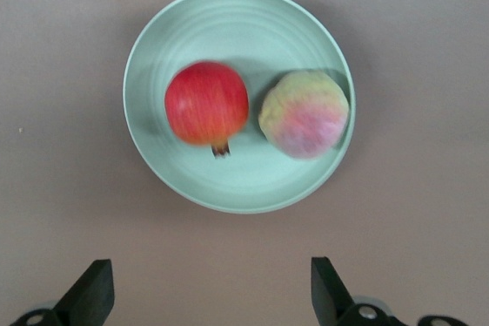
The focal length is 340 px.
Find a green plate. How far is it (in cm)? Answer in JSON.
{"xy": [248, 28], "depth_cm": 31.2}
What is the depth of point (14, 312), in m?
0.563
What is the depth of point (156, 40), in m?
0.330
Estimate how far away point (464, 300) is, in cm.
38.3
